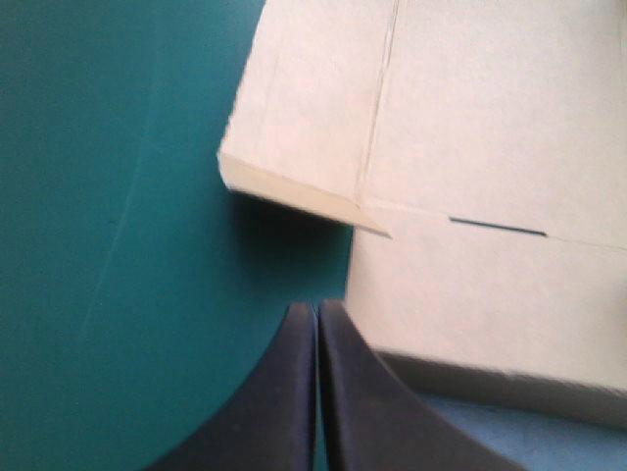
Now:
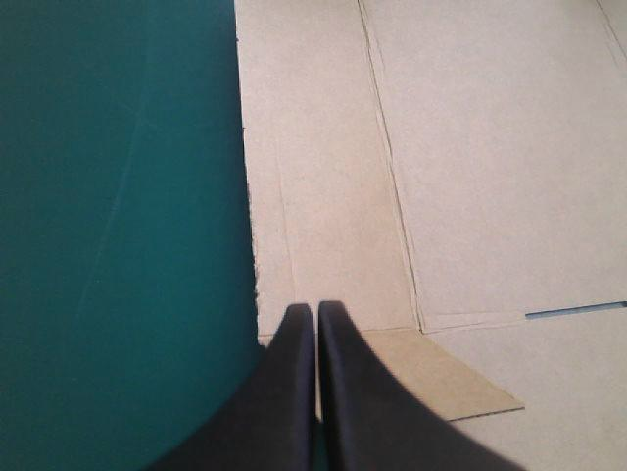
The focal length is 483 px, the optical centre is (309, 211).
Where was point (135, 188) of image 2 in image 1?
[138, 213]
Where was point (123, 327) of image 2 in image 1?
[124, 351]
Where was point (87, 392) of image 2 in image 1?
[87, 417]
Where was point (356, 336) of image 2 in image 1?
on the gripper
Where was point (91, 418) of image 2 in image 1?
[91, 443]
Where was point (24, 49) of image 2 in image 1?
[31, 76]
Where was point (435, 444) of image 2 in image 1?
on the gripper
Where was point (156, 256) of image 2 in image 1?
[157, 280]
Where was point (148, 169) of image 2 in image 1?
[151, 193]
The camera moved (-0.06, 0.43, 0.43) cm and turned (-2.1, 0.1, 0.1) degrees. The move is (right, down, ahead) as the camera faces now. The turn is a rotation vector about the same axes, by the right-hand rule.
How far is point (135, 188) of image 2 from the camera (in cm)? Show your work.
Same point in image 1: (138, 213)
Lens distortion: small
With the camera's turn undone = (138, 213) rotated by (2.1, -0.1, -0.1) degrees = (137, 196)
Parallax in y = 196 - 188 = 8 px, too small to triangulate
Depth by eye ≈ 32.7 cm
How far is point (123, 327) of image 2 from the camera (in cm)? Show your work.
Same point in image 1: (124, 351)
Lens distortion: small
With the camera's turn undone = (124, 351) rotated by (2.1, -0.1, -0.1) degrees = (125, 332)
Parallax in y = 332 - 327 = 5 px, too small to triangulate
Depth by eye ≈ 29.2 cm
